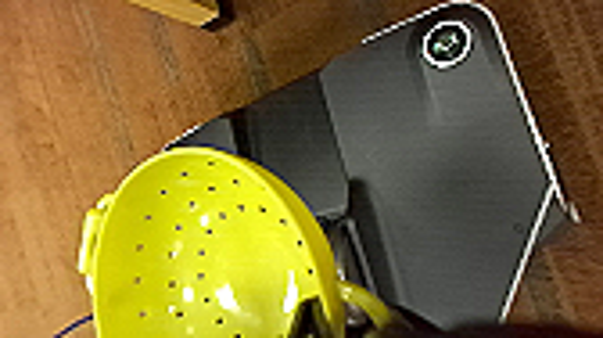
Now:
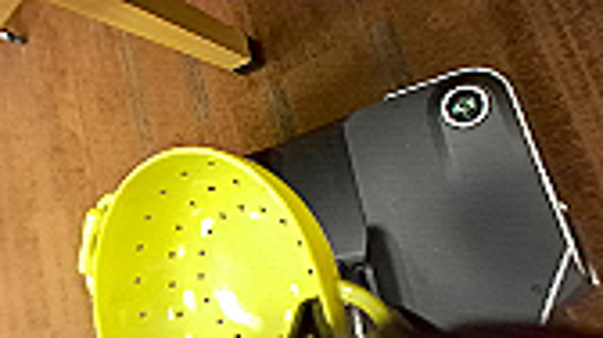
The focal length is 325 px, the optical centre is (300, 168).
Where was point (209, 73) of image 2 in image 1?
[177, 31]
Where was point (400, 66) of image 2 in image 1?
[378, 11]
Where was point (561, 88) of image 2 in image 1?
[543, 23]
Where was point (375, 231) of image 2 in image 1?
[356, 184]
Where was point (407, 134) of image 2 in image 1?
[386, 80]
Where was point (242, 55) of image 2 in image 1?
[209, 8]
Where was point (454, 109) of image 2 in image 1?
[435, 48]
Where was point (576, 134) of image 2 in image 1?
[558, 74]
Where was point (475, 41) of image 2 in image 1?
out of view
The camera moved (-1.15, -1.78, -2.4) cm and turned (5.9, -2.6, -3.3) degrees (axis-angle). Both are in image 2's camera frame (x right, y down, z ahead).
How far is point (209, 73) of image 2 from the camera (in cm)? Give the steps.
Match in image 1: (177, 31)
Lens distortion: small
Without the rotation = (177, 31) rotated by (-5.9, 2.6, 3.3) degrees = (204, 65)
Shift in y = 65 − 73 = -8 px, too small to triangulate
Estimated depth ≈ 104.6 cm
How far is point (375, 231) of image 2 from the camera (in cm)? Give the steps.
Match in image 1: (356, 184)
Lens distortion: small
Without the rotation = (356, 184) rotated by (-5.9, 2.6, 3.3) degrees = (370, 222)
Shift in y = 222 − 231 = -9 px, too small to triangulate
Estimated depth ≈ 46.3 cm
